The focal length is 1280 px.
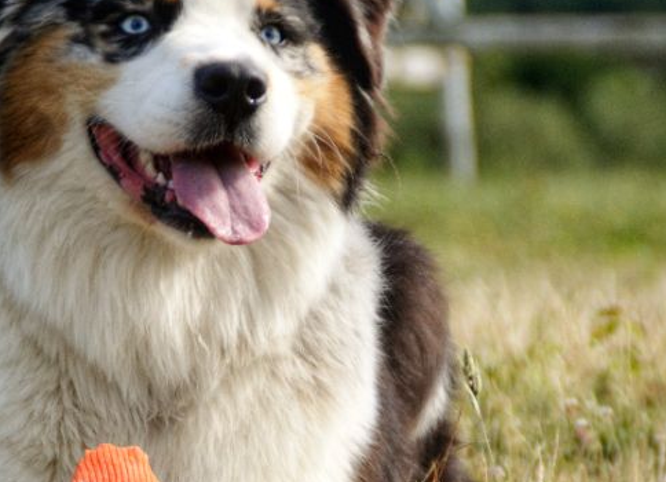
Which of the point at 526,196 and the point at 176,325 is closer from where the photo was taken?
the point at 176,325

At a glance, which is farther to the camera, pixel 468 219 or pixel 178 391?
pixel 468 219

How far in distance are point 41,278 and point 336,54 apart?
956 millimetres

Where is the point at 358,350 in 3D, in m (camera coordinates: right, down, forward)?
(0.06, 0.27, 3.14)

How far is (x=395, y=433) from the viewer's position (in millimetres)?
3279

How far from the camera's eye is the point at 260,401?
2973 millimetres

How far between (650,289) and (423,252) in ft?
9.52

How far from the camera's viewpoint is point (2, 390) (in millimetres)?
2860

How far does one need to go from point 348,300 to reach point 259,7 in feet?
2.47

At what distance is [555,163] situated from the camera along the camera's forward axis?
15.4 metres

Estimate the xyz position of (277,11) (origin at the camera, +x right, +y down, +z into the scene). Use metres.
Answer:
(-0.14, -0.56, 3.13)

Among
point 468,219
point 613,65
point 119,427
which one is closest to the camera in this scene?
point 119,427

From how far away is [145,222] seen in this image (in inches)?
117

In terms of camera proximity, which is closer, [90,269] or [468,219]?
[90,269]

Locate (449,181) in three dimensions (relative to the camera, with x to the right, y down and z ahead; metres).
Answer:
(1.16, -0.59, 12.83)

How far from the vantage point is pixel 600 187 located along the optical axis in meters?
12.4

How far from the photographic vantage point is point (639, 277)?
742 centimetres

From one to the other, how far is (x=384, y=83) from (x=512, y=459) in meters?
1.13

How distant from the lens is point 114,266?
3029mm

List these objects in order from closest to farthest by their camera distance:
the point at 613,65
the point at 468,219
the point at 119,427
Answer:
the point at 119,427, the point at 468,219, the point at 613,65

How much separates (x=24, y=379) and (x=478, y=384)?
4.10ft

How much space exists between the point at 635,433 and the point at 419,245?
0.85 metres

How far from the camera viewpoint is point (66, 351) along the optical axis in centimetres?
298
